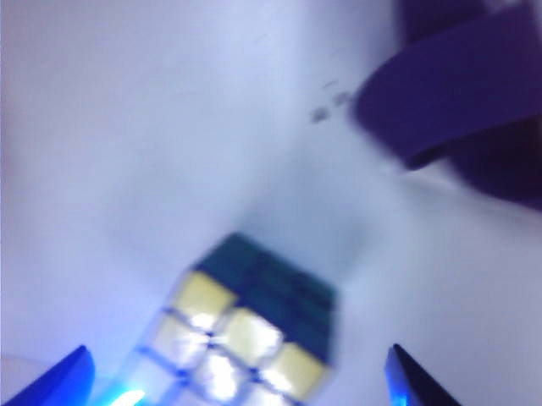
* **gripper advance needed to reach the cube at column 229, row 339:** 0.03 m
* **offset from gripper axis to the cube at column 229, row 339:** left: 0.01 m, then down: 0.03 m
